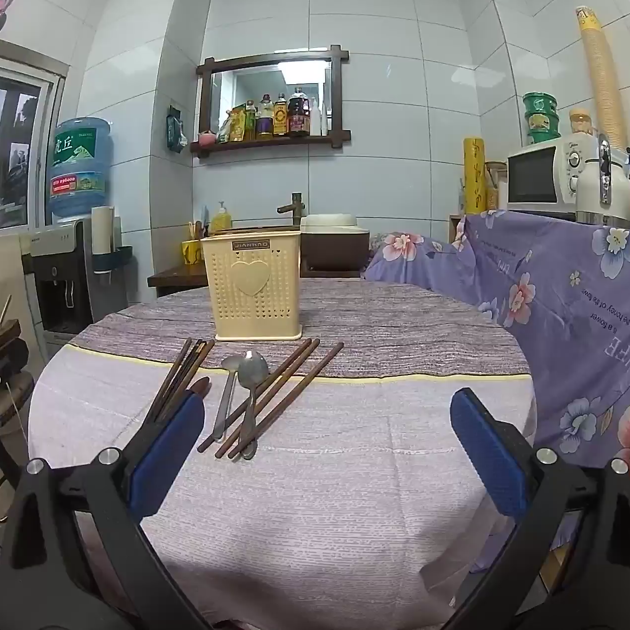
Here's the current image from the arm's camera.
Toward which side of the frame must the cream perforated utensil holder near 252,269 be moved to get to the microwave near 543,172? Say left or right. right
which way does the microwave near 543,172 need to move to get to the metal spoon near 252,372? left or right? left
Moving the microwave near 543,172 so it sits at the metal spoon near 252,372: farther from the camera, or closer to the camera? closer
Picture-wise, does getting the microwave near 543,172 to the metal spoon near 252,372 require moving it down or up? down
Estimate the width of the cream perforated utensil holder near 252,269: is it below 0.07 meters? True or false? false
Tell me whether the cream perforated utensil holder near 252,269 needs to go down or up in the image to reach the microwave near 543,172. up
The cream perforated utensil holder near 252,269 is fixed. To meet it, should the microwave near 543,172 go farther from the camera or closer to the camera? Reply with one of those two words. closer
